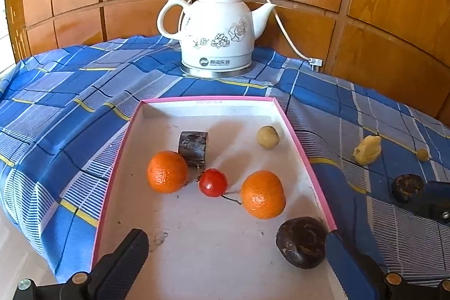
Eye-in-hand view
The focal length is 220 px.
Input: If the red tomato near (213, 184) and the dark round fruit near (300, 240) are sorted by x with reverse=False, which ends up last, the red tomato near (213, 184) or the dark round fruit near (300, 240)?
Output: The dark round fruit
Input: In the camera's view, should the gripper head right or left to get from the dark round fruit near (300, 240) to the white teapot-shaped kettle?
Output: Left
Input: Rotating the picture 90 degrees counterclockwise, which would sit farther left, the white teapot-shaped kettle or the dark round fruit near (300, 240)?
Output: The white teapot-shaped kettle
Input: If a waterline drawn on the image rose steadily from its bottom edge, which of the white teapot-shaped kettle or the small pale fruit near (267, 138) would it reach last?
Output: The white teapot-shaped kettle
